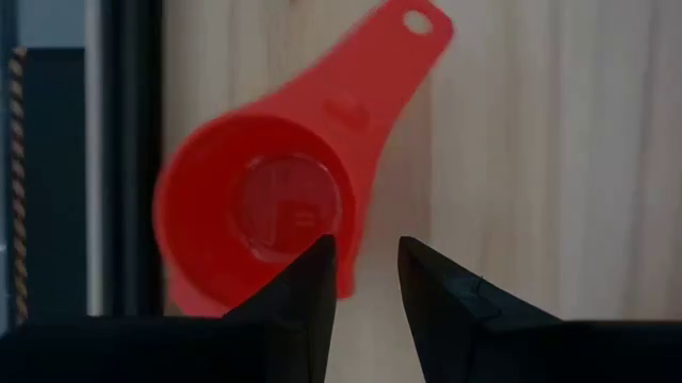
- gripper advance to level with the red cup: 0.05m
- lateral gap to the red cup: Left 0.05m
